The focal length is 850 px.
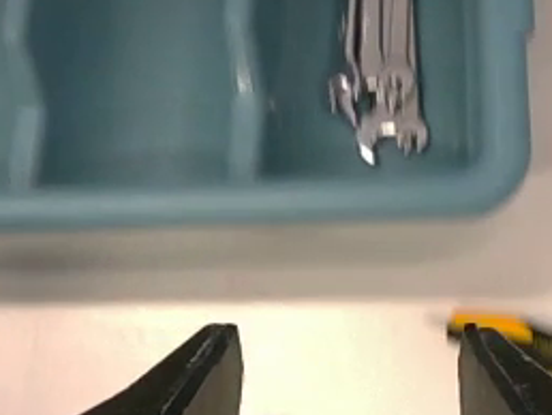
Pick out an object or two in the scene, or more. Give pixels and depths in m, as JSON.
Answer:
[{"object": "silver wrenches", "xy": [379, 16], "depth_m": 0.464}]

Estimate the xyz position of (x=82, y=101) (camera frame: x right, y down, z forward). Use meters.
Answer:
(-0.107, -0.059, 0.482)

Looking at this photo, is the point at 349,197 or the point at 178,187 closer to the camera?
the point at 349,197

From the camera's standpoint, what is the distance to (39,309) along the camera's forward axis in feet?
1.576

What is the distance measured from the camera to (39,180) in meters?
0.446

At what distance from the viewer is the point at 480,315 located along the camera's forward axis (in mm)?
409

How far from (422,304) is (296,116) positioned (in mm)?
122

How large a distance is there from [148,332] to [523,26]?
0.249 meters

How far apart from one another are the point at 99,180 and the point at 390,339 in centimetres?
18.4

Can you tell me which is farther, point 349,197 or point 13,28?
point 13,28

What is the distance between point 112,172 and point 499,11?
9.12 inches

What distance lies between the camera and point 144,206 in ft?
1.249

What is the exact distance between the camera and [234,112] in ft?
1.392

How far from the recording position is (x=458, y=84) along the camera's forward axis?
17.31 inches

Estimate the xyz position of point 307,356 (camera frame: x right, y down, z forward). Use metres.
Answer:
(0.016, 0.076, 0.432)

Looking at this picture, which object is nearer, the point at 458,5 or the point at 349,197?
the point at 349,197

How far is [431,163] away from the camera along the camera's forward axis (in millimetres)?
438

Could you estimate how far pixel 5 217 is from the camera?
0.399 meters
